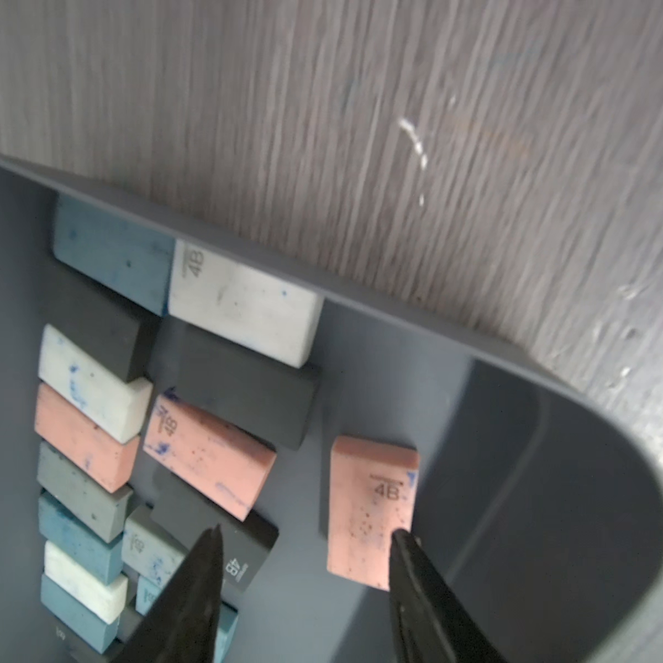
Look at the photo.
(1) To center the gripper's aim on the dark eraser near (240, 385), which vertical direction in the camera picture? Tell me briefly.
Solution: Up from the camera's view.
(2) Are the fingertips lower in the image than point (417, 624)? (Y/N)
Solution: N.
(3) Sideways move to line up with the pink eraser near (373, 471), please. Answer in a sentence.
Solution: That's 0.6 in to the right.
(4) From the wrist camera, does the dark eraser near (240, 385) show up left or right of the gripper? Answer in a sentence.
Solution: Pretty sure it's left.
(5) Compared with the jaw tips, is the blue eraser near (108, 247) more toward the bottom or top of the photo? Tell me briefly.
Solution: The blue eraser near (108, 247) is closer to the top edge than the jaw tips.
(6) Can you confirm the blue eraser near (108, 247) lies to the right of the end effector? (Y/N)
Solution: N
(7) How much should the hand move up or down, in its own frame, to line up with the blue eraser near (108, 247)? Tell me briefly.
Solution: 2.3 in up relative to the gripper axis.
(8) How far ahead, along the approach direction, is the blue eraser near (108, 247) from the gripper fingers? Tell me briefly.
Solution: Around 2.1 in to go.
